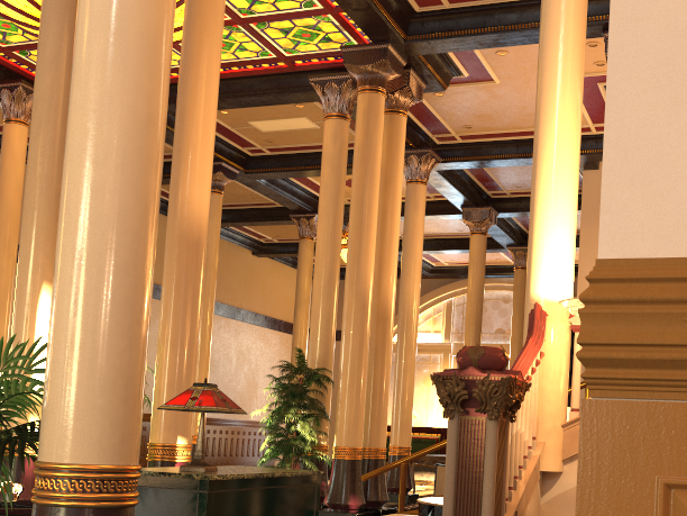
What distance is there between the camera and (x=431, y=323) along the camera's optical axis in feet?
96.9

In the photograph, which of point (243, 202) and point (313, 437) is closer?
point (313, 437)

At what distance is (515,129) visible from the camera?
53.4ft

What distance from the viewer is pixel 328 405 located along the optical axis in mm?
12912

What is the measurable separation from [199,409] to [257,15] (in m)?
8.86

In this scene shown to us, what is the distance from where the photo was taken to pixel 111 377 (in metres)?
3.40

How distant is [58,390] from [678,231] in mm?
2535

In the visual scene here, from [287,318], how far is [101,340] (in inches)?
1023

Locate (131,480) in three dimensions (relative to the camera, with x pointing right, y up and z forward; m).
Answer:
(-0.74, -0.79, 3.44)

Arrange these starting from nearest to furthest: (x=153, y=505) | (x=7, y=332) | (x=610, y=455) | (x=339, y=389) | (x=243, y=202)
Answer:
(x=610, y=455), (x=153, y=505), (x=339, y=389), (x=7, y=332), (x=243, y=202)

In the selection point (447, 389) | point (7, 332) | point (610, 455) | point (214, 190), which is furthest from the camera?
point (214, 190)

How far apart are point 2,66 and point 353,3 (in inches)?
241

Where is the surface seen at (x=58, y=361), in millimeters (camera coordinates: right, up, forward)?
(-982, -363, 3419)

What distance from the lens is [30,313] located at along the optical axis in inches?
310

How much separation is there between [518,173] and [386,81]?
6.88m

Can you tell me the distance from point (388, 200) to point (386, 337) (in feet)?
5.94

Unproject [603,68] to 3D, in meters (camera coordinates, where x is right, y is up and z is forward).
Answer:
(3.51, 2.56, 13.51)

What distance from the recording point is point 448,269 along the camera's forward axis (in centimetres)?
2894

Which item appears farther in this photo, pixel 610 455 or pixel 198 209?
pixel 198 209

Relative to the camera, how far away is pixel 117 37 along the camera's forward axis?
3.60 m

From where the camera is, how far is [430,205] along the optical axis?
21.3 m

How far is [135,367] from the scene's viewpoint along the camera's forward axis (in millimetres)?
3481

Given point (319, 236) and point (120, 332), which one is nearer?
point (120, 332)
